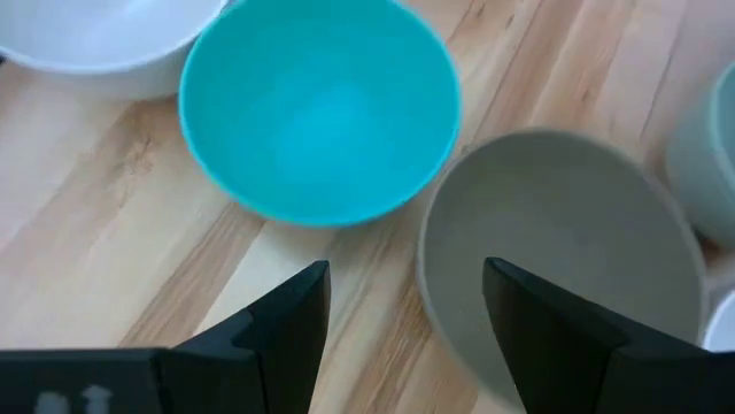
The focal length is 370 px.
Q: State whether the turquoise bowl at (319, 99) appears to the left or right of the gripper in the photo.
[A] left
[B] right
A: [A] left
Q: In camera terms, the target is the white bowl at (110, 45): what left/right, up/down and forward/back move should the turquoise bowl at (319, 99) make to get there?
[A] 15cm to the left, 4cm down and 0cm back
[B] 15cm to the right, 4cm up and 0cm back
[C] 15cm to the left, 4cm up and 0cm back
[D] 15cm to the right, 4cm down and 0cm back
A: [C] 15cm to the left, 4cm up and 0cm back
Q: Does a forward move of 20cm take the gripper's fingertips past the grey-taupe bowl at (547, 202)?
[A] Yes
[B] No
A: [A] Yes
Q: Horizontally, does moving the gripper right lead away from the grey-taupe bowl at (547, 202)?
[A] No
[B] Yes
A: [A] No
